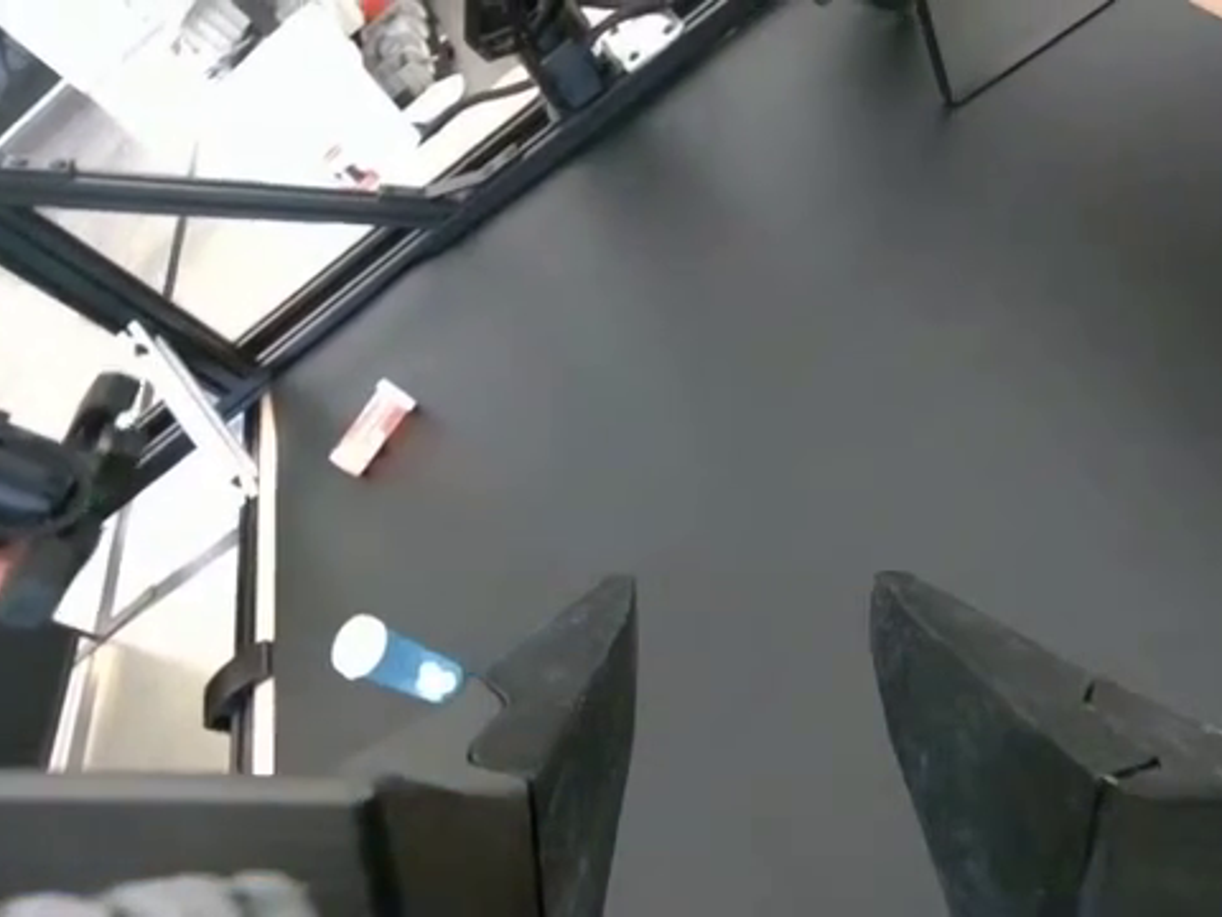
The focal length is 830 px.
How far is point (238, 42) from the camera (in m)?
2.231
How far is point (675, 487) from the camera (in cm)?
40.3
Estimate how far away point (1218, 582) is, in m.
0.268
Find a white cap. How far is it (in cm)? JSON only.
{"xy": [360, 638], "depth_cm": 37.1}
